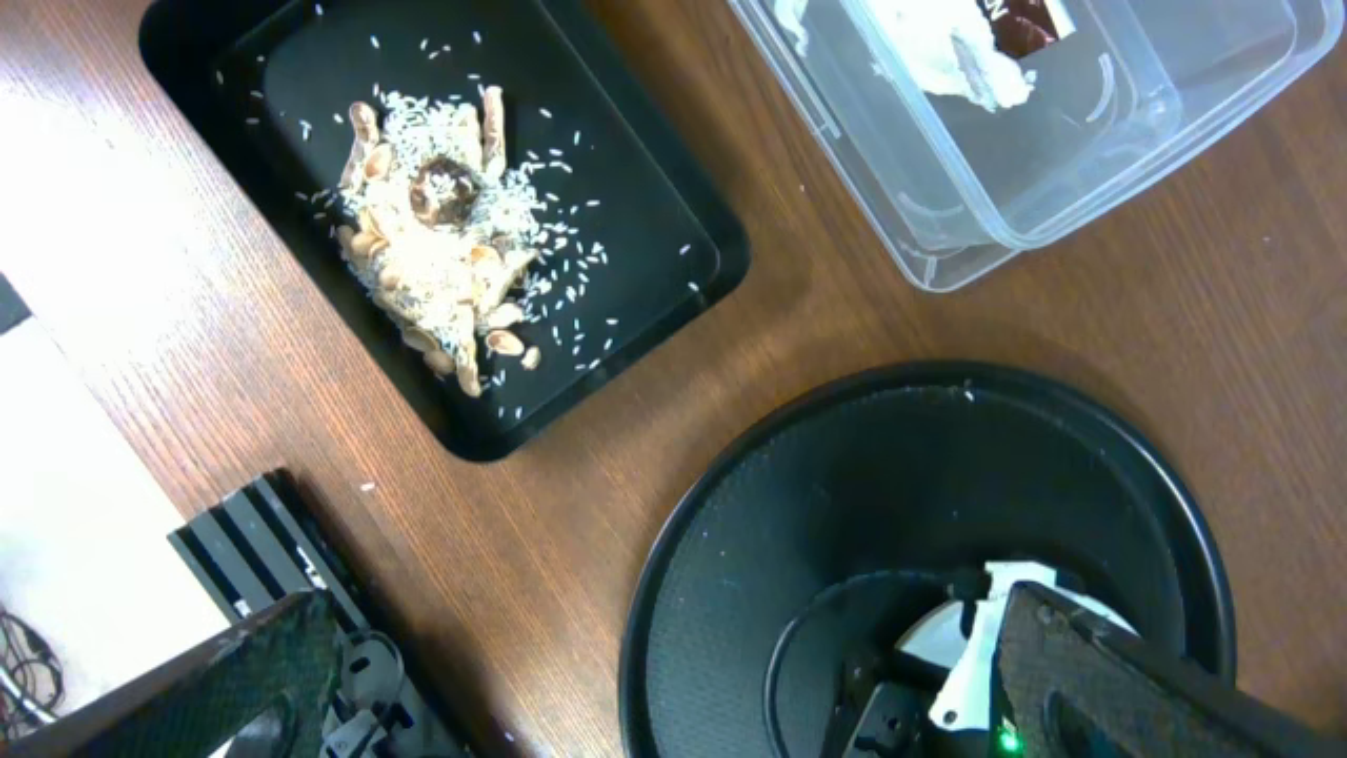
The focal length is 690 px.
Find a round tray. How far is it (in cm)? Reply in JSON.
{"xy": [937, 464], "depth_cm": 40.1}
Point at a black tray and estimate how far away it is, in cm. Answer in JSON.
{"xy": [226, 49], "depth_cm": 35.6}
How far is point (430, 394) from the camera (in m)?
0.370
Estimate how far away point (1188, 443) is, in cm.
41.6
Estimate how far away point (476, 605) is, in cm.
38.8
